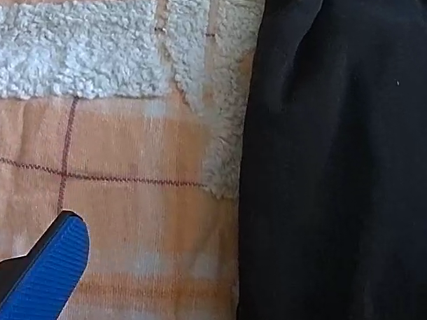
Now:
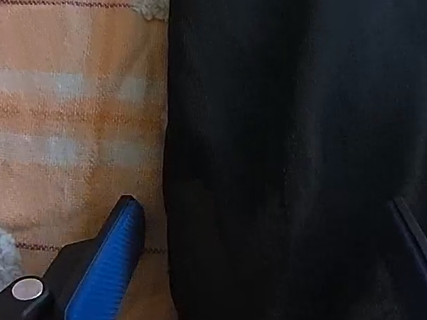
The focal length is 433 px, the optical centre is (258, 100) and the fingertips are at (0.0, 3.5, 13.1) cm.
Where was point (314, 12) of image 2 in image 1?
[374, 186]
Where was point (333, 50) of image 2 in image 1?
[391, 222]
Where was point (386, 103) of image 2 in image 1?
out of view
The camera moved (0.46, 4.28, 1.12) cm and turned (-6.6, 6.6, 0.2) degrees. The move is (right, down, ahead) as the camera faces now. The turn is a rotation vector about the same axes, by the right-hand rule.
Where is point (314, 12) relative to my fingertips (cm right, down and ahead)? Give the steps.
Match in image 1: (374, 186)
Lens distortion: small
With the camera's turn undone = (374, 186) rotated by (6.6, -6.6, -0.2) degrees = (321, 133)
Parallax in y = 133 - 12 = 121 px
Pixels from centre = 133 - 100 = 33 px
Depth = (focal length · move down - pixels from centre · move ahead) / parallax = (433 · 4.28 - 33 · 1.12) / 121 = (1853.24 - 36.96) / 121 = 1816.28 / 121 = 15.0 cm
Right of the camera = (x - centre x) · depth / focal length = (314 - 258) · 15.0 / 433 = 1.9 cm
Down from the camera = (y - centre y) · depth / focal length = (12 - 100) · 15.0 / 433 = -3.0 cm
Offset = (right, down, depth) - fingertips = (1.9, -3.0, 15.0) - (0.0, 3.5, 13.1) = (1.9, -6.5, 1.9) cm
Between the fingers? no
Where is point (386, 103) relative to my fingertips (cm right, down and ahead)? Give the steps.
Match in image 1: out of view, so can't triangulate
Depth ≈ 14.1 cm
Right of the camera = (x - centre x) · depth / focal length = (386 - 258) · 14.1 / 433 = 4.2 cm
Down from the camera = (y - centre y) · depth / focal length = (103 - 100) · 14.1 / 433 = 0.1 cm
Offset = (right, down, depth) - fingertips = (4.2, 0.1, 14.1) - (0.0, 3.5, 13.1) = (4.2, -3.4, 1.0) cm
Between the fingers? no
